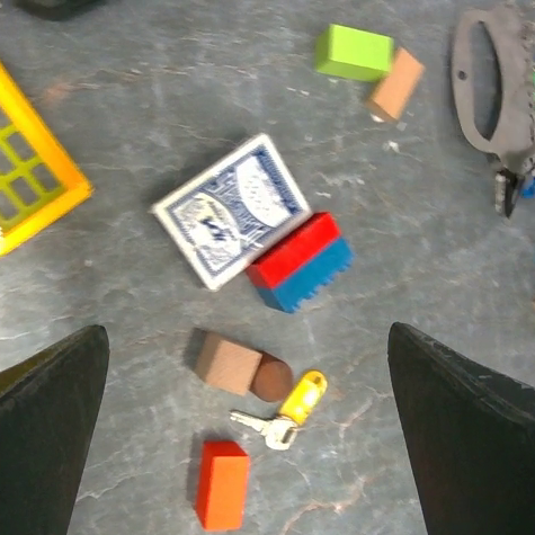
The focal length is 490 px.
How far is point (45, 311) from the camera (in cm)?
29.4
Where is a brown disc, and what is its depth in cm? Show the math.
Location: (273, 383)
Endpoints: (266, 400), (281, 361)
Apparent size = sqrt((281 - 266)^2 + (400 - 361)^2) = 42 px
True size: about 2.7 cm
Depth = focal length * true size / apparent size = 490 * 2.7 / 42 = 31.5 cm
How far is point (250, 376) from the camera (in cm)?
31.5
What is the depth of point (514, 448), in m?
0.077
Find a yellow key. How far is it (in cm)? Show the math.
Location: (305, 394)
Endpoints: (289, 417), (320, 373)
Apparent size = sqrt((320 - 289)^2 + (417 - 373)^2) = 54 px
True size: about 4.0 cm
Depth = focal length * true size / apparent size = 490 * 4.0 / 54 = 36.3 cm
